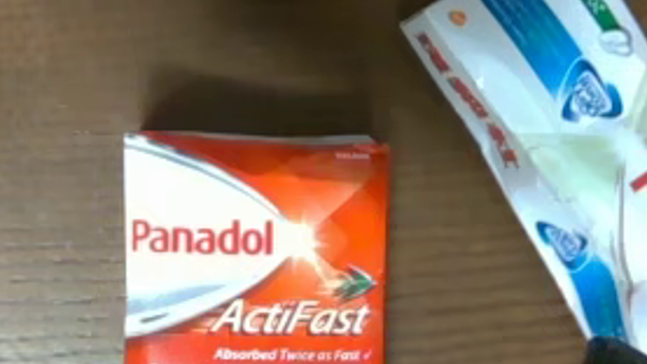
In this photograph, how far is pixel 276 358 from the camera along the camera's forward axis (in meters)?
0.198

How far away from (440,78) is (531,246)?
0.059 m

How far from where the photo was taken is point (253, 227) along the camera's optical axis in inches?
7.79

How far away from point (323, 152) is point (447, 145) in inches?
2.04

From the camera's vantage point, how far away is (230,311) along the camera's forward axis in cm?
19.6

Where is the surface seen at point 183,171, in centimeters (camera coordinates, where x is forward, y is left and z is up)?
(19.6, 3.7, 0.3)

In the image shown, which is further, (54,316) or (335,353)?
(54,316)

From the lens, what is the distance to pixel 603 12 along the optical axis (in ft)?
0.711

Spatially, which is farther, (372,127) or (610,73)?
(372,127)

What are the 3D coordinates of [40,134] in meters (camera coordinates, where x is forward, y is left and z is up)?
(0.222, 0.087, 0.014)

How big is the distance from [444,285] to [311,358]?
0.059 m

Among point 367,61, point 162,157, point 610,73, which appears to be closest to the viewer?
point 162,157

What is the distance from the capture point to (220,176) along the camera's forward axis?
197 mm

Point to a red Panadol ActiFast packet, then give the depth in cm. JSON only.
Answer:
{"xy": [255, 295], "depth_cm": 19.8}

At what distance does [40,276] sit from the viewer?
224 millimetres

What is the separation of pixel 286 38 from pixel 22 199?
9.5cm

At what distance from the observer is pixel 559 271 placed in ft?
0.779

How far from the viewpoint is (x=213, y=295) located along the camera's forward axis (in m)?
0.196
